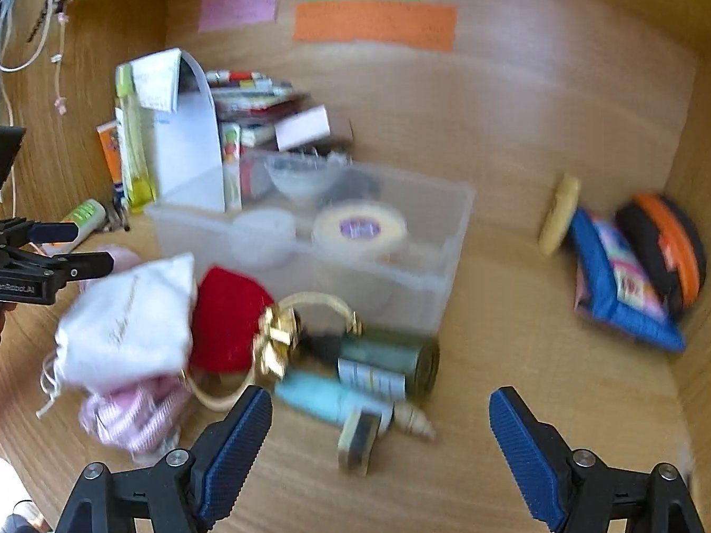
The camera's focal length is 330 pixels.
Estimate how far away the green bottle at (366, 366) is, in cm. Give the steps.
Real span ~ 3.7 cm
Edges: (363, 391), (373, 326)
Apparent span = sqrt((373 - 363)**2 + (391 - 326)**2) = 66 px
Depth = focal length * real span / apparent span = 330 * 3.7 / 66 = 18.5 cm
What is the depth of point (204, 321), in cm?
18.0
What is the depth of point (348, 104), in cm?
36.3
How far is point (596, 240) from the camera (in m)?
0.279
